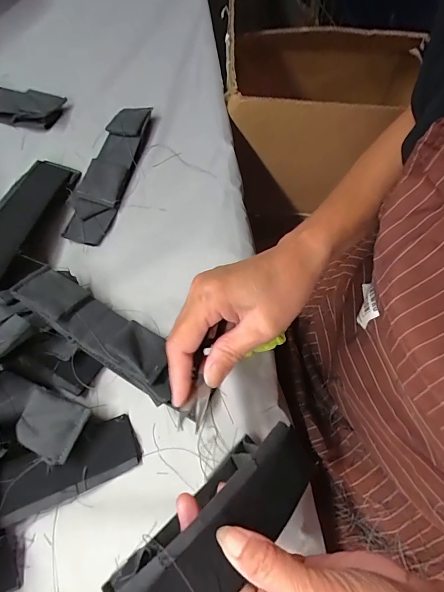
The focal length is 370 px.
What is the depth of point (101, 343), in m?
0.324
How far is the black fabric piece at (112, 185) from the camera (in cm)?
42.8
